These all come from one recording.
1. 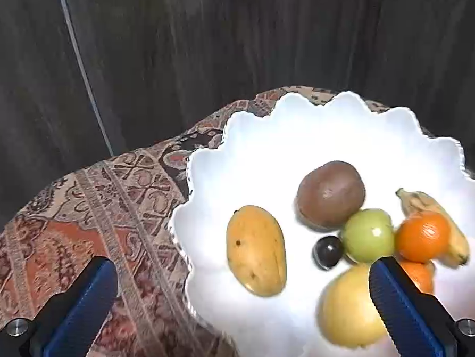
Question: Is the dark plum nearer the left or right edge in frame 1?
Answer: right

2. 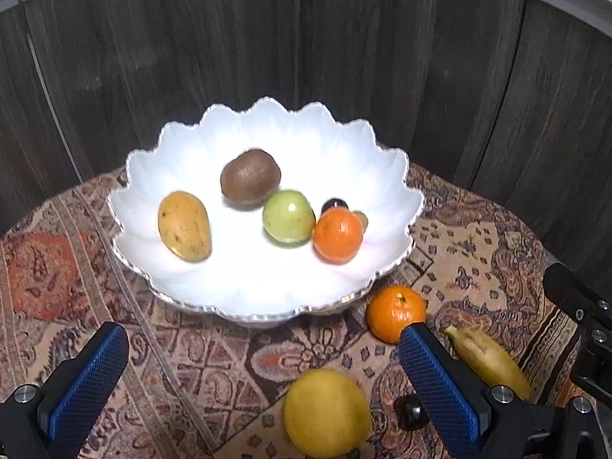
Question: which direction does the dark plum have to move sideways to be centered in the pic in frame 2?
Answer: left

